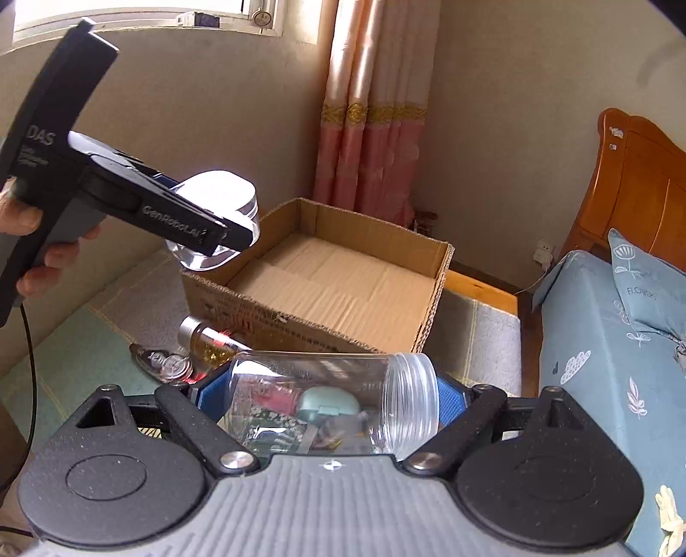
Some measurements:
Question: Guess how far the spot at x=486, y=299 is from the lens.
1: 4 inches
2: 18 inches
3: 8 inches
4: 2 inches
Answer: 2: 18 inches

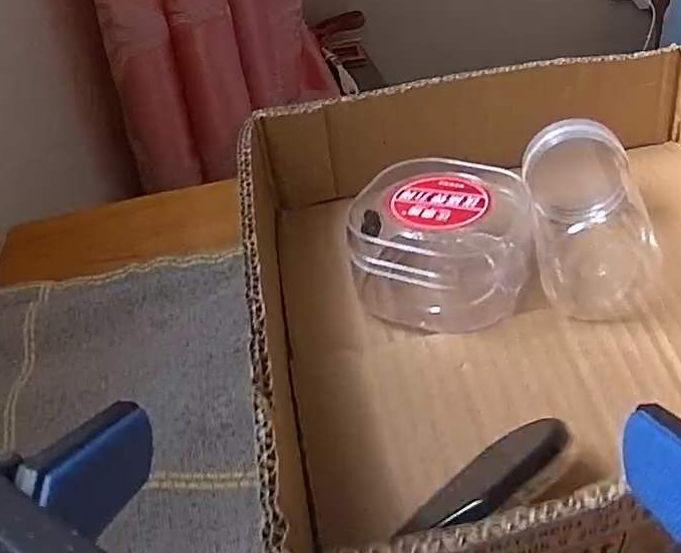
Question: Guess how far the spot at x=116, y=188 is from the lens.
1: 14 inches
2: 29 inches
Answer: 2: 29 inches

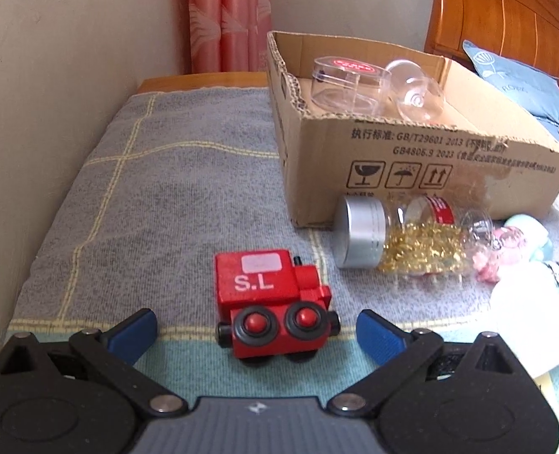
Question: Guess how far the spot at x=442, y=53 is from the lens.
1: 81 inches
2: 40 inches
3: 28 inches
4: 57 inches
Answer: 2: 40 inches

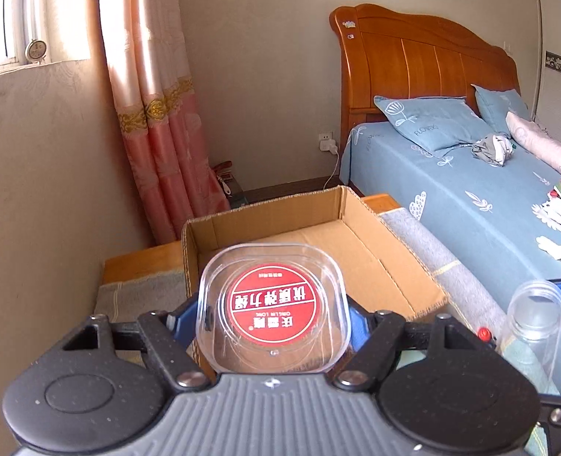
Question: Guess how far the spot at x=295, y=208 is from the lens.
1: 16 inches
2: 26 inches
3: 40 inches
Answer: 1: 16 inches

